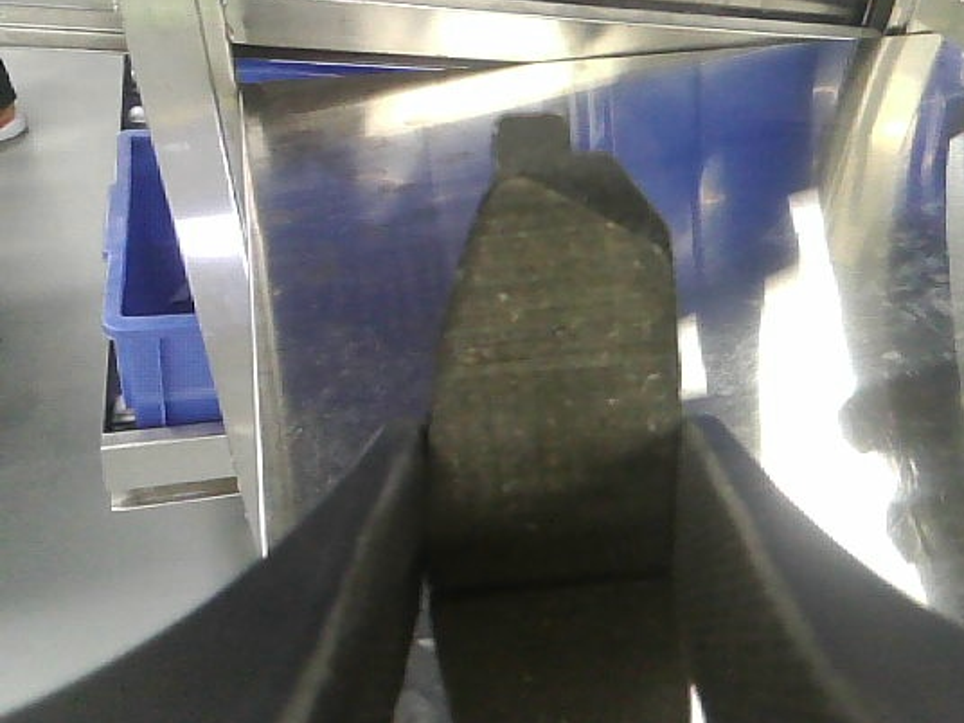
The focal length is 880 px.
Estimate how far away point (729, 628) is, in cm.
8.4
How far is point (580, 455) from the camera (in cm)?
11.0
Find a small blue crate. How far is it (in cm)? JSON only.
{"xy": [141, 259], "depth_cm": 104.9}
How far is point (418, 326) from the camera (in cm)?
46.2
